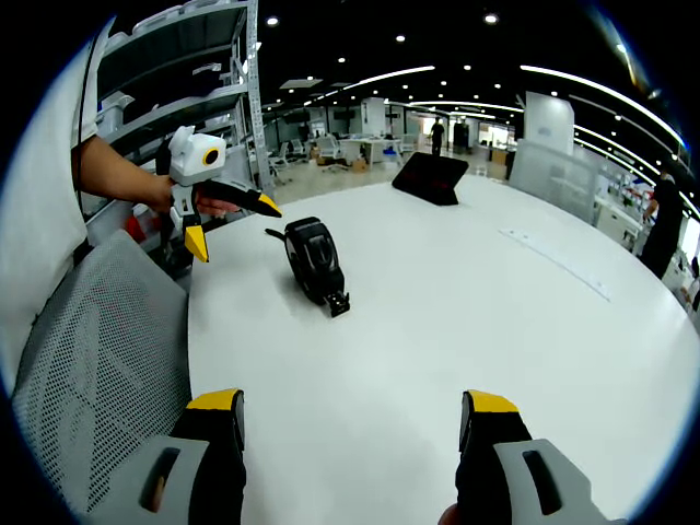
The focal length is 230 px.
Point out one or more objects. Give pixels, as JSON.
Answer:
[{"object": "grey mesh chair seat", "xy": [89, 373]}]

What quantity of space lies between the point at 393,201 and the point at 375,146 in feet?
14.751

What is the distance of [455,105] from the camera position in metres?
4.360

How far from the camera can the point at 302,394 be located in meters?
0.175

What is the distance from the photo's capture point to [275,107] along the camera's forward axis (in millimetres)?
4417

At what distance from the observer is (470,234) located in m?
0.392

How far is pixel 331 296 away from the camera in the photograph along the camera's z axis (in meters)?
0.256

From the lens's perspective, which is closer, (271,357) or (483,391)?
(483,391)

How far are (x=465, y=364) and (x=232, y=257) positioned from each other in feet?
1.293

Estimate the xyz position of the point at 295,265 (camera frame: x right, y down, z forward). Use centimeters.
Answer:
(-7.0, -1.5, 27.5)

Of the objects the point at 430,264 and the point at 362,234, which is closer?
the point at 430,264

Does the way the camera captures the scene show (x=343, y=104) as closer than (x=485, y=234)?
No

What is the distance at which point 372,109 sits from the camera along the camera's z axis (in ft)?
15.558

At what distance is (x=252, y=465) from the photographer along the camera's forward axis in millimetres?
119

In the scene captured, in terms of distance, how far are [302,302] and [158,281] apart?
0.231m

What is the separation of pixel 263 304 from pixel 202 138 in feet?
0.790

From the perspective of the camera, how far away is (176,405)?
16.2 centimetres

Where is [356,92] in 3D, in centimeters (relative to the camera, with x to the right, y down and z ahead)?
(5.6, -474.8, 453.8)
